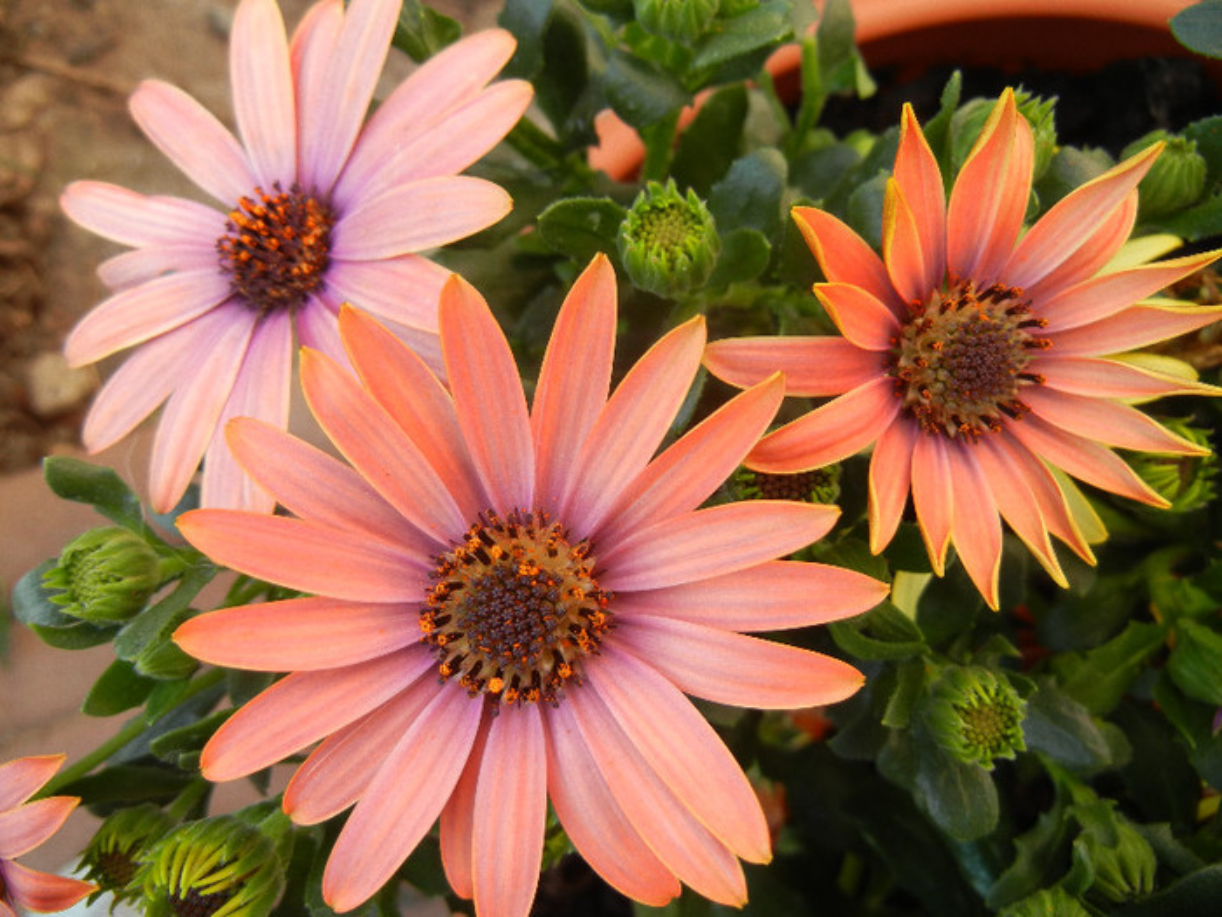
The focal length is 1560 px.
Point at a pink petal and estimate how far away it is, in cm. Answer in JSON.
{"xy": [762, 596], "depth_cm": 13.9}
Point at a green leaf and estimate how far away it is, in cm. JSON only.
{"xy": [95, 489], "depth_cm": 17.2}
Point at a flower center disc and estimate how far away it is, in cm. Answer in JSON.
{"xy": [515, 608], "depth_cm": 15.7}
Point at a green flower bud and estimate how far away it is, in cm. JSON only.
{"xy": [212, 870], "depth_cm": 15.4}
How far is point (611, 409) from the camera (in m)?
0.140
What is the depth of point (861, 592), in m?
0.136
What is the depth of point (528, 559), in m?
0.157
